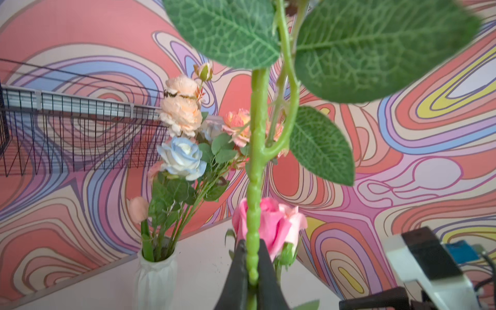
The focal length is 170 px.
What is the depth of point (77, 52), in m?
0.370
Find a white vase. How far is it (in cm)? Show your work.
Location: (155, 274)
Opposite edges: (135, 279), (175, 282)
Apparent size = √((175 - 135)² + (282 - 279)²) = 40 px
Actual size ≈ 7.4 cm
Distance = focal length · actual size / apparent size = 170 · 7.4 / 40 = 31.4 cm
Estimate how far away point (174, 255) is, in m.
0.338
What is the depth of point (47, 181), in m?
0.399
